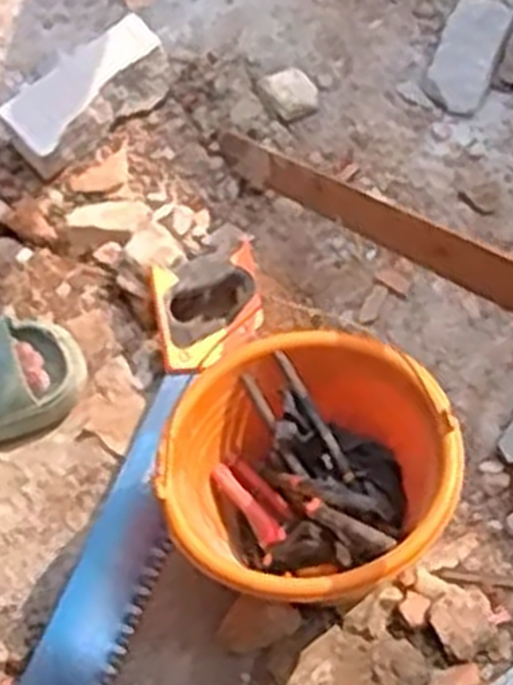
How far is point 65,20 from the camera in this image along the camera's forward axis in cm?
147.7

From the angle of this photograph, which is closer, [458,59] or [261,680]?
[261,680]

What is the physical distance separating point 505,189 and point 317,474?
0.493m

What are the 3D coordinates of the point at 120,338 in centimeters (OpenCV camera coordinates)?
(-14.3, -0.2, 119.1)

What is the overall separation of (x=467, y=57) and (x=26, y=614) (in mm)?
869

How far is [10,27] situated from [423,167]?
22.21 inches

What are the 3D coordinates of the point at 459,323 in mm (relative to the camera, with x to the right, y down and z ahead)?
(222, -21, 1172)

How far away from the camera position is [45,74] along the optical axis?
137.9 cm

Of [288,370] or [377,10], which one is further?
[377,10]

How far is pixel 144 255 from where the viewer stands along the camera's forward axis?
3.931 ft

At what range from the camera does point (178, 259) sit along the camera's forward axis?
119.1 centimetres

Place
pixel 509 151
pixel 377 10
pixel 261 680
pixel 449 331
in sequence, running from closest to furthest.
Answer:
pixel 261 680 → pixel 449 331 → pixel 509 151 → pixel 377 10

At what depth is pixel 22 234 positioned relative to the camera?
1.293 metres

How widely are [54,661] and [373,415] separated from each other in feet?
1.225

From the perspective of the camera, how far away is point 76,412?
3.698 ft

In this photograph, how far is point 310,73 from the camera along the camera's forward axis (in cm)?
138.1

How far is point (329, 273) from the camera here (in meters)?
1.230

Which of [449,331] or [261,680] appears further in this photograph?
[449,331]

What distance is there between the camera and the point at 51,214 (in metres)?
1.308

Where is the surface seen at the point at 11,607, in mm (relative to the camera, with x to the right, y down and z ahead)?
(-235, 257, 1057)

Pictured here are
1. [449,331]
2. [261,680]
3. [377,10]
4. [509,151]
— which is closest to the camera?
[261,680]

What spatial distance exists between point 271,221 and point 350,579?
54.0 cm

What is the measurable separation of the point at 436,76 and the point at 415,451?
0.619 m
